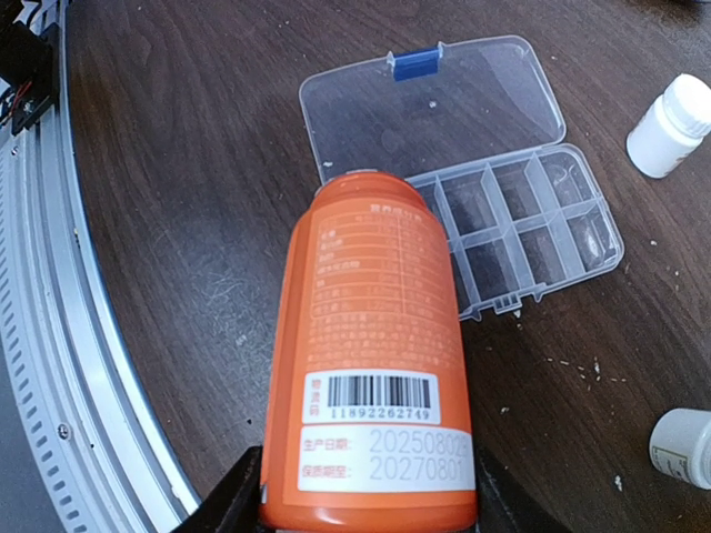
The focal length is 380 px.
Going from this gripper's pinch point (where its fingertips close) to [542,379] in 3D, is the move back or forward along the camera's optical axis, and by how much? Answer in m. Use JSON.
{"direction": "forward", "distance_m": 0.061}

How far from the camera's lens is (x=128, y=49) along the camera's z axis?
0.850ft

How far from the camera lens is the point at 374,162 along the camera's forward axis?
0.191 m

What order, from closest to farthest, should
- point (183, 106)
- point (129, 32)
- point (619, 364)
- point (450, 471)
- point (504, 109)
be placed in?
point (450, 471) < point (619, 364) < point (504, 109) < point (183, 106) < point (129, 32)

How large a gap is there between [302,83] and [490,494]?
22.4 cm

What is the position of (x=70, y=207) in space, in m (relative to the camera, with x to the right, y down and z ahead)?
(-0.214, -0.042, 0.219)

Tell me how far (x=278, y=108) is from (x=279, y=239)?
3.32 inches

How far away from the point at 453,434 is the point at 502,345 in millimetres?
99

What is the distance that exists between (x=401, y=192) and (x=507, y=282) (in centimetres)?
7.1

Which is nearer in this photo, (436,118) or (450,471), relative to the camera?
(450,471)

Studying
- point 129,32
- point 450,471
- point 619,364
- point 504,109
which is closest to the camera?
point 450,471

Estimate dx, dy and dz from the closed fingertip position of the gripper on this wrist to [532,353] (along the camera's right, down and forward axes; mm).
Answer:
(77, -14, 64)

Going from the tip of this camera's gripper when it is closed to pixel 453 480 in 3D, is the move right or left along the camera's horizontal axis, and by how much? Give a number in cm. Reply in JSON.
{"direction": "right", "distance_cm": 1.7}

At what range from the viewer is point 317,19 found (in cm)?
22.9

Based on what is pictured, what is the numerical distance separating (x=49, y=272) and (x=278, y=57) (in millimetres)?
222

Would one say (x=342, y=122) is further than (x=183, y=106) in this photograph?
No

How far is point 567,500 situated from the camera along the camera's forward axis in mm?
135

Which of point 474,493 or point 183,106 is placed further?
point 183,106

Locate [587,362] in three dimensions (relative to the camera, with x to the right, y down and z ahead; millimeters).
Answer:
(106, 46, 151)

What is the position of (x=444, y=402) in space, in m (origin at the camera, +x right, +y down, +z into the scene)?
(0.017, 0.029, 0.073)

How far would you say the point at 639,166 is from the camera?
167mm

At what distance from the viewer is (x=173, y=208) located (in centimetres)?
20.2

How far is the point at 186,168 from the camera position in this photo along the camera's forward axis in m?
0.208

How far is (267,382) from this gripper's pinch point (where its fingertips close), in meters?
0.090

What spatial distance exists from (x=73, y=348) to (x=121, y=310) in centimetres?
5.0

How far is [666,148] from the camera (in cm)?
14.2

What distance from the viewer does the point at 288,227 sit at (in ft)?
0.618
